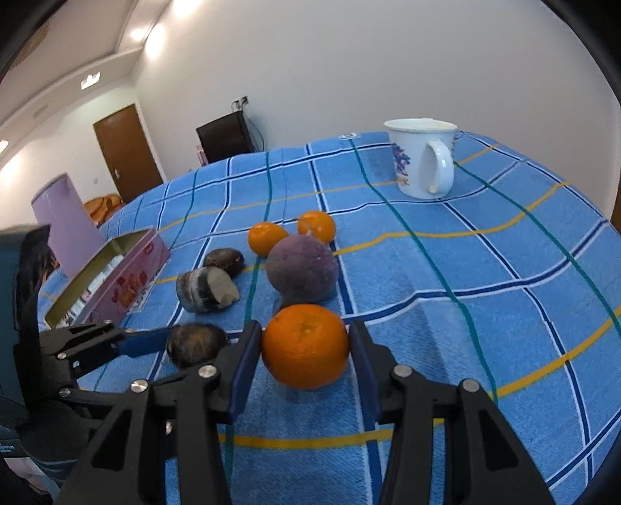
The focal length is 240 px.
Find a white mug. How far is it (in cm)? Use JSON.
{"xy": [421, 142], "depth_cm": 22.0}
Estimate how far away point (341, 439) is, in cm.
9.7
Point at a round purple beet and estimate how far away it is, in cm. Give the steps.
Position in the image: (300, 267)
Opposite edges: (266, 273), (337, 265)
Size in pixels = √((337 − 266)² + (273 − 265)²) = 71 px
True size ≈ 5.0 cm
Distance from the camera = focal length × true size / size in pixels = 240 × 5.0 / 71 = 16.9 cm
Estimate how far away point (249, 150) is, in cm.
169.9
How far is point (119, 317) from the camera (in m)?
0.209
